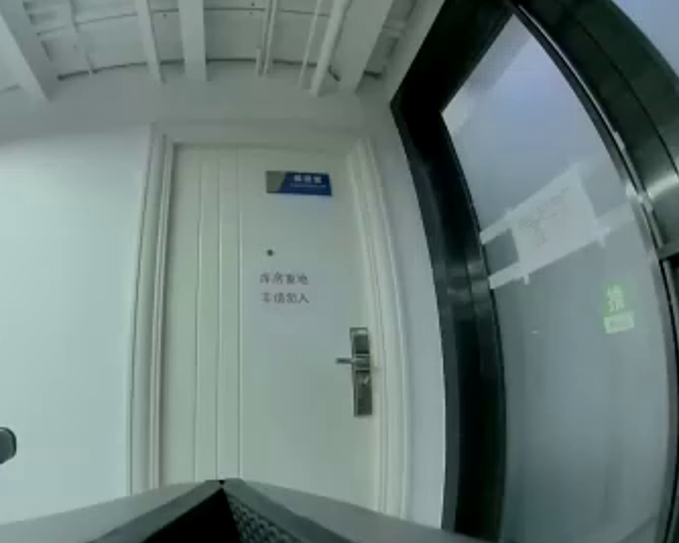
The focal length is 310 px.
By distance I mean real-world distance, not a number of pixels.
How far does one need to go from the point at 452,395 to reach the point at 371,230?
2.423 feet

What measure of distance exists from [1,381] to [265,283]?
3.633 feet

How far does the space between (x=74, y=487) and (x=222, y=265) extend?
1.005 meters

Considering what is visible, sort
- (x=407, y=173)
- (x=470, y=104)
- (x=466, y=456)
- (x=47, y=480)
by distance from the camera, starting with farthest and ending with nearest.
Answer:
(x=407, y=173)
(x=470, y=104)
(x=466, y=456)
(x=47, y=480)

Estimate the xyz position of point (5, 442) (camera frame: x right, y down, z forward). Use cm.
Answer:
(-22.5, 11.5, 10.5)

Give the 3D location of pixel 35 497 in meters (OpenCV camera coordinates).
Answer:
(-0.989, 0.773, 0.514)

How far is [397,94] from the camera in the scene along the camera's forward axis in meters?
1.676

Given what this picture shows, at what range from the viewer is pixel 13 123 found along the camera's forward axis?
3.171 ft

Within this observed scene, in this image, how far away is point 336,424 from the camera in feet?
3.509

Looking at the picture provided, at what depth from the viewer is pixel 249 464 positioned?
0.904m

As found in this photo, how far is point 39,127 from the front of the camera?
101.2 cm

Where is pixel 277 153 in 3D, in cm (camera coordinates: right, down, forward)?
(-25.9, -54.9, 140.1)

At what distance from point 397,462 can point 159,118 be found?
1785 millimetres

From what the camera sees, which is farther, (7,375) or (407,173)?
(407,173)

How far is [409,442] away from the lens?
109.6cm

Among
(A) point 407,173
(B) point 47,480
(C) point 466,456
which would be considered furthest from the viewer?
(A) point 407,173

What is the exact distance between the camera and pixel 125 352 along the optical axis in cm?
83.7

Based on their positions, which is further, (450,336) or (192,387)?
(450,336)

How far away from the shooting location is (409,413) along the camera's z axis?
1136 mm

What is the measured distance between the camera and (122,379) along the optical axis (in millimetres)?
803

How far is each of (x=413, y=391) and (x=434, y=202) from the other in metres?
0.818

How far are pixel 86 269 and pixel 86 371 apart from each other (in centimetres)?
39.3

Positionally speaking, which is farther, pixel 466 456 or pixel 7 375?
pixel 466 456
